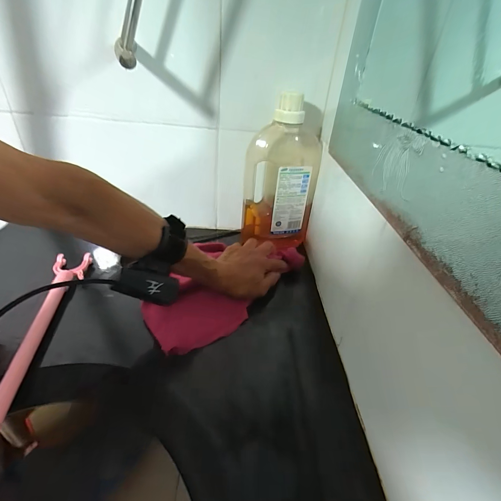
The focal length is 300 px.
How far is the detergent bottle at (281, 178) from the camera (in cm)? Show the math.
Edges: (292, 92), (273, 242)
Physical span ≈ 24.6 cm
Apparent span = √((292 − 273)² + (242 − 92)²) = 151 px
Distance from the camera = focal length × physical span / apparent span = 300 × 24.6 / 151 = 48.9 cm
